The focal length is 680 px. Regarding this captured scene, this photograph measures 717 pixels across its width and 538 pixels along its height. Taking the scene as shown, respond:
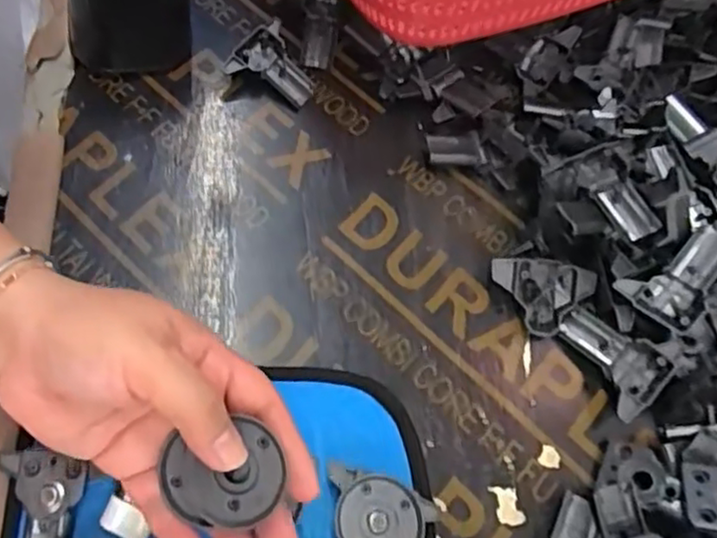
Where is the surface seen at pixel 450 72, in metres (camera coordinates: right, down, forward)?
(0.061, -0.136, 0.464)

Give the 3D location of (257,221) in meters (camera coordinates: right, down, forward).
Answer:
(-0.065, -0.032, 0.428)

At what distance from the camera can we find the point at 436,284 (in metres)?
0.437

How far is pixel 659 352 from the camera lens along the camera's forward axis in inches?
16.79

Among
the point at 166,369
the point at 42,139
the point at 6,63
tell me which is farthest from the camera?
the point at 6,63

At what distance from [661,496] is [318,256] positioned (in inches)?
8.58

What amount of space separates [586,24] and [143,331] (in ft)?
1.246

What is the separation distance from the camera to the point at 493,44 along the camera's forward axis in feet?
1.619

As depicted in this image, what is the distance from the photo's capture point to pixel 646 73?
0.495 m

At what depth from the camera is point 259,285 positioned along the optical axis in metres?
0.415

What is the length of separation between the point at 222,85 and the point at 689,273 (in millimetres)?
306

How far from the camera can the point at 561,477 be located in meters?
0.415

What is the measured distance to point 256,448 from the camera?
0.954 ft

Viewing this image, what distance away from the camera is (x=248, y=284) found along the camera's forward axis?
413 mm

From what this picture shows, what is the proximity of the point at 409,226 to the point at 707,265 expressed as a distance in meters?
0.167

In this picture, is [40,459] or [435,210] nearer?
[40,459]

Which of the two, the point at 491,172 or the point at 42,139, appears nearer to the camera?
the point at 42,139

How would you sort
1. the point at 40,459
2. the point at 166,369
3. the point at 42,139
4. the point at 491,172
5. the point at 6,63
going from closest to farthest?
1. the point at 166,369
2. the point at 40,459
3. the point at 42,139
4. the point at 491,172
5. the point at 6,63

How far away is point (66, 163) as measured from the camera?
1.360 feet

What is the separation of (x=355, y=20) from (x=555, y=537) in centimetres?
34.3

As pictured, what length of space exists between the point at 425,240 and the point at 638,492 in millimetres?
172

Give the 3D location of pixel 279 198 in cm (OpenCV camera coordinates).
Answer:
(-5.2, -4.7, 43.4)
